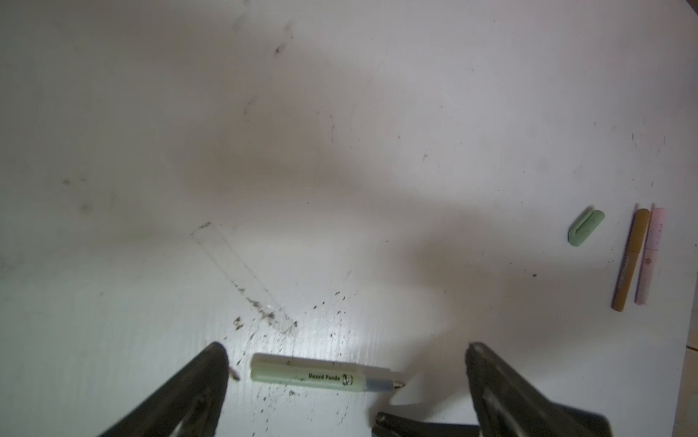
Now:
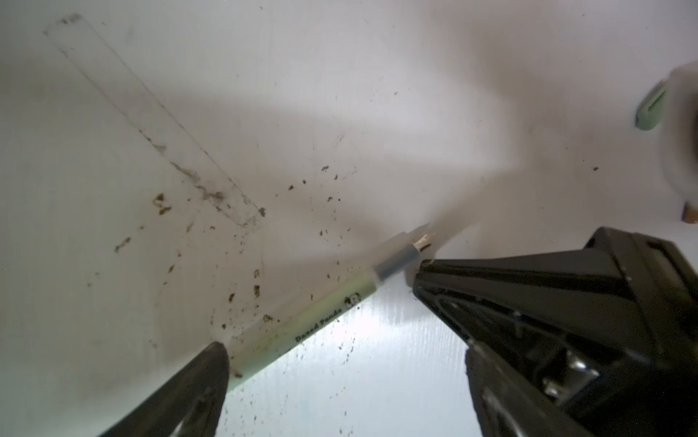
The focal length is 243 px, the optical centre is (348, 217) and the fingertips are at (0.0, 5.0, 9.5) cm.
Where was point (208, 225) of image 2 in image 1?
[263, 334]
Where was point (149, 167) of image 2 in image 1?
[233, 301]
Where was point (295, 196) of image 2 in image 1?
[316, 312]
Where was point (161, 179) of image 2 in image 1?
[239, 308]
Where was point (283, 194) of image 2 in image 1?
[309, 311]
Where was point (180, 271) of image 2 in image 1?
[243, 363]
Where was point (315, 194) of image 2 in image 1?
[330, 309]
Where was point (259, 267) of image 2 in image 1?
[290, 360]
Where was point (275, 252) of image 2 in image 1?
[300, 349]
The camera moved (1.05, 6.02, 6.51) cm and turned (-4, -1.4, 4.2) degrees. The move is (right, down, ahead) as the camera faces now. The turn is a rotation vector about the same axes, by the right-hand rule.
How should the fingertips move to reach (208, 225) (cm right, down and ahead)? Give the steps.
Match in image 1: (263, 334)
Lens distortion: small, but non-square pixels can throw off triangulation
Depth by eye ≈ 9.9 cm
Right of the camera = (x − centre x) × depth / focal length = (208 − 348) × 9.9 / 243 = -5.7 cm
Down from the camera = (y − centre y) × depth / focal length = (225 − 217) × 9.9 / 243 = 0.3 cm
Offset = (right, down, depth) − fingertips = (-5.7, 0.3, 9.9) − (0.0, 5.0, 9.5) = (-5.7, -4.7, 0.4) cm
If I closed now, would that point be between the fingertips? no
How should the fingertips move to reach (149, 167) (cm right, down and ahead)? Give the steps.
Match in image 1: (233, 301)
Lens distortion: small, but non-square pixels can throw off triangulation
Depth by eye ≈ 9.0 cm
Right of the camera ≈ -7.4 cm
Down from the camera ≈ -1.7 cm
Offset = (right, down, depth) − fingertips = (-7.4, -1.7, 9.0) − (0.0, 5.0, 9.5) = (-7.4, -6.7, -0.5) cm
If I closed now, would that point be between the fingertips? no
